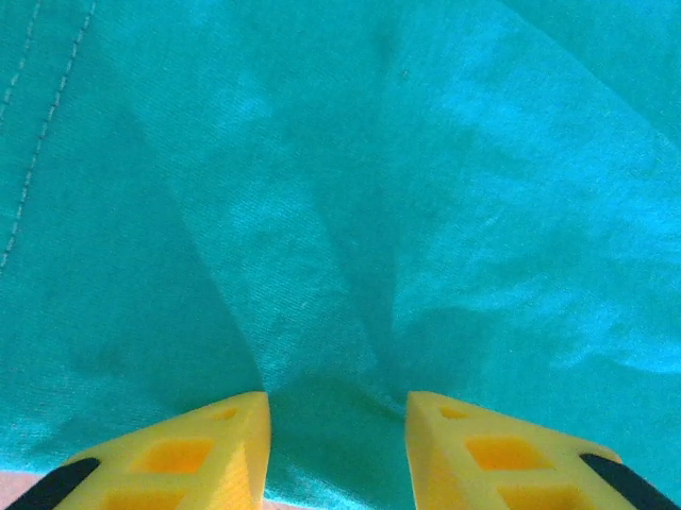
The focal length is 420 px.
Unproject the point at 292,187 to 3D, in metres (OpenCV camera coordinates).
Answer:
(-0.008, -0.014, 0.082)

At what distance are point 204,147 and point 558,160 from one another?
7.7 cm

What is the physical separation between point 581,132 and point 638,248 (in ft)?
0.109

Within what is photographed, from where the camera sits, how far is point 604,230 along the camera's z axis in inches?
3.92

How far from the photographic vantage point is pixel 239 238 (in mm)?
83

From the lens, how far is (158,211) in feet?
0.260

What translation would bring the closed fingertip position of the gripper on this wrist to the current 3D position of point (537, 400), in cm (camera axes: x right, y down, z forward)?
(5.1, 0.1, 1.3)

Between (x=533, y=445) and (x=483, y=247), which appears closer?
(x=533, y=445)

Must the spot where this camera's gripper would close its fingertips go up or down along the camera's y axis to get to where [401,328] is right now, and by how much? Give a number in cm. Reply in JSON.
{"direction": "up", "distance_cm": 1.9}

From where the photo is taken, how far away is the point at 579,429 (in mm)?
109

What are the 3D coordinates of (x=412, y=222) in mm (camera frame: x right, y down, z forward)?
(16, -7, 88)

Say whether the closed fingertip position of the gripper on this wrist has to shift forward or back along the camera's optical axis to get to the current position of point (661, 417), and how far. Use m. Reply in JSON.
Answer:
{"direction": "forward", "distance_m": 0.019}

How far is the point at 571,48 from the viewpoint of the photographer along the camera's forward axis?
0.089 metres

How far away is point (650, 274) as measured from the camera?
10.2 cm

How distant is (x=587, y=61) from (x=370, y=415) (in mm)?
92

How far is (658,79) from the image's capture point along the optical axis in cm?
9.3

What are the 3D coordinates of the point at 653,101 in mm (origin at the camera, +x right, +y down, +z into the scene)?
(73, -35, 94)

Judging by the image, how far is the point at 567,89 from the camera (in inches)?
3.57

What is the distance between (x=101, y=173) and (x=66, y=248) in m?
0.016

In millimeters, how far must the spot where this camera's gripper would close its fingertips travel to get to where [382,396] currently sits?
11

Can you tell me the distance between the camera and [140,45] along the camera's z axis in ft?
0.247

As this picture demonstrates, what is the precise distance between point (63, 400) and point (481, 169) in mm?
100

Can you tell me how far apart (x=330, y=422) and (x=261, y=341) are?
0.081 feet

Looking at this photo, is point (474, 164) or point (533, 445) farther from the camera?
point (474, 164)
